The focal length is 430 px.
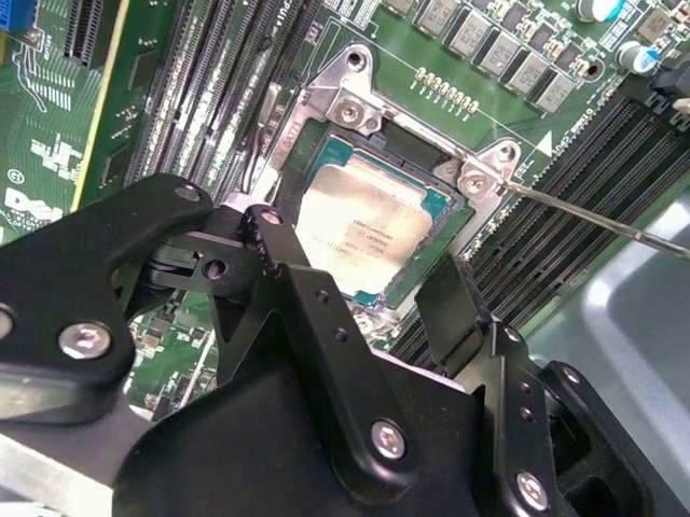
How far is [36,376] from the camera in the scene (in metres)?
0.052

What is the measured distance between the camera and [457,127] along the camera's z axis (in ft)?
0.440

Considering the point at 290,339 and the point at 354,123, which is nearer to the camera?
the point at 290,339

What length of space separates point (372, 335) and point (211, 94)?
109mm

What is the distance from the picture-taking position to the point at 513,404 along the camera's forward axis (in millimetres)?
86

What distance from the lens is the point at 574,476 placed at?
0.311 feet

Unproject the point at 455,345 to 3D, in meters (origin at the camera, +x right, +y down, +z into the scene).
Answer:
(0.032, 0.025, 0.122)

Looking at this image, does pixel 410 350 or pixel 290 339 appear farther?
pixel 410 350

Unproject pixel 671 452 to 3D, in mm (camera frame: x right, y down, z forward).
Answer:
(93, 56, 119)

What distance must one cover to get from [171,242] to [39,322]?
0.042 meters

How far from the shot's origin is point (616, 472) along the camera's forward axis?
0.293 ft

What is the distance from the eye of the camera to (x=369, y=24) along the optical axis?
0.388ft

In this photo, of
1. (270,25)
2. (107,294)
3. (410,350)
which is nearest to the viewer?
(107,294)

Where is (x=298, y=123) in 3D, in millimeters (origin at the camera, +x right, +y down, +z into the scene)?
(-14, -41, 133)

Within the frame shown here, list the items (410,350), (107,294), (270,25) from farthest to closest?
(410,350) → (270,25) → (107,294)

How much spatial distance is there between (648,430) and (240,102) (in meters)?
0.158

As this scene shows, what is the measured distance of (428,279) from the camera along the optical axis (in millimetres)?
153

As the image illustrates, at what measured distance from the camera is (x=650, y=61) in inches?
4.57

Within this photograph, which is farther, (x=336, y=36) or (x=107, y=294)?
(x=336, y=36)

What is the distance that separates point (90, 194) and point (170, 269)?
0.127 feet

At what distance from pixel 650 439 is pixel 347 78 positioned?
14.0 cm

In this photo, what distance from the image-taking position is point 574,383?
0.351ft
